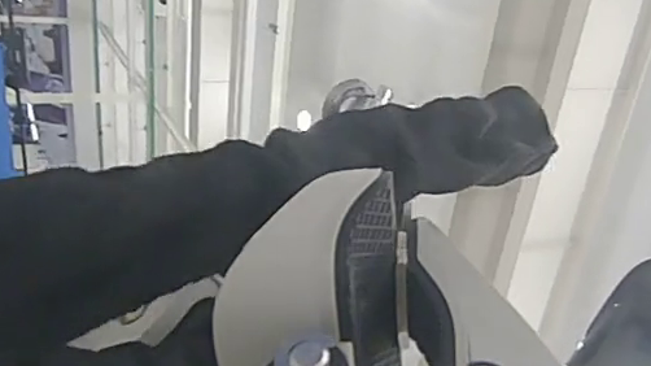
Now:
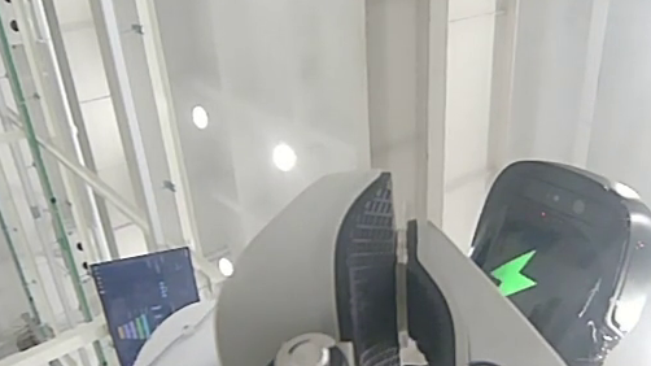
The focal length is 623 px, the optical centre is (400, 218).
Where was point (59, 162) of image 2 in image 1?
[167, 131]
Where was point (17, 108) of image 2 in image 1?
[145, 73]
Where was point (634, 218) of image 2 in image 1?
out of view
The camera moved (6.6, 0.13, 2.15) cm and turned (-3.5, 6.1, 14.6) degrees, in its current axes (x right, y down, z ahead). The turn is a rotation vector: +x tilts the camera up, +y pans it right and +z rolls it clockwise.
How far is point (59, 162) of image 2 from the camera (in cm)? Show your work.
Same point in image 1: (167, 131)
Lens distortion: too large to triangulate
Depth ≈ 610.6 cm
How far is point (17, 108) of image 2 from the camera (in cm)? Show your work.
Same point in image 1: (145, 73)
Lens distortion: too large to triangulate
Depth ≈ 591.3 cm
